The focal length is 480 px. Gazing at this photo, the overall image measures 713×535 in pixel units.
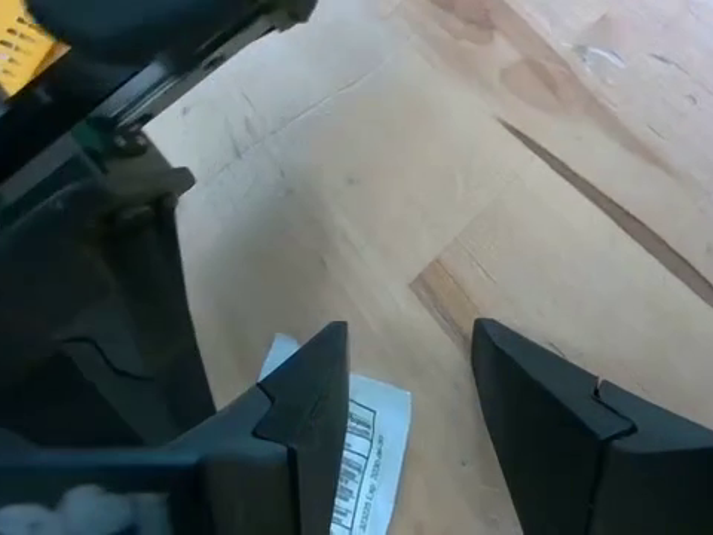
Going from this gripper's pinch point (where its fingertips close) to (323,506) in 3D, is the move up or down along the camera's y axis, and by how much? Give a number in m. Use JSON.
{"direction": "down", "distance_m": 0.021}

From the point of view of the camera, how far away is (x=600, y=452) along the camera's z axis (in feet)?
0.20

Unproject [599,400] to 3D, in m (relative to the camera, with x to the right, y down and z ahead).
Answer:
(0.035, 0.019, 0.069)

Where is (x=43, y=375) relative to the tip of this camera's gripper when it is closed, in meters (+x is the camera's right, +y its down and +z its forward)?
(-0.085, 0.005, 0.002)

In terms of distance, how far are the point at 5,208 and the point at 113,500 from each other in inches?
2.85

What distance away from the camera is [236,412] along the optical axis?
0.07m

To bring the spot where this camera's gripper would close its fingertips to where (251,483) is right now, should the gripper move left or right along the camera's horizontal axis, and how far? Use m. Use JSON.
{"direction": "left", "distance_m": 0.025}

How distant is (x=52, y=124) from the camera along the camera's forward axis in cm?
8.7

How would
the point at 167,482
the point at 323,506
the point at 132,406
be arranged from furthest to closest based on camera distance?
the point at 132,406, the point at 323,506, the point at 167,482

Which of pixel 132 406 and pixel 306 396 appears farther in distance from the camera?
pixel 132 406

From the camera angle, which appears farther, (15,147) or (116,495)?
(15,147)

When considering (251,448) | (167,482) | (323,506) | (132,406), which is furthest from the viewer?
(132,406)

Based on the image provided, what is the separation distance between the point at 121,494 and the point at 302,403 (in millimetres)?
36

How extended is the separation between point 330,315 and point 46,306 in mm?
63

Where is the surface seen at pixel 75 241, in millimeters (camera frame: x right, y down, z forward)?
(-51, -5, 91)

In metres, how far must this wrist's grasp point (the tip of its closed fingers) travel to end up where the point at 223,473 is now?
0.07

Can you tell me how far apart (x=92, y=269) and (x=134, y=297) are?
0.01 metres

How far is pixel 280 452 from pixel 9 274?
0.07 meters

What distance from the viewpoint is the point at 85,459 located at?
35 mm

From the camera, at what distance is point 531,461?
81 mm

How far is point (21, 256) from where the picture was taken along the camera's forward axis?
8.9 cm

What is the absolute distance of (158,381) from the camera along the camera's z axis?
0.341 feet

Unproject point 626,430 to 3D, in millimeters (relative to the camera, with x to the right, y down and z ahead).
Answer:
(35, 21, 61)

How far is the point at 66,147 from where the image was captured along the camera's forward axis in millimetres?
91

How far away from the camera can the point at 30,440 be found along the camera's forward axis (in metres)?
0.10

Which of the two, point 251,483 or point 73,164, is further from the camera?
point 73,164

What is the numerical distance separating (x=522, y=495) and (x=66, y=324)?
0.09 m
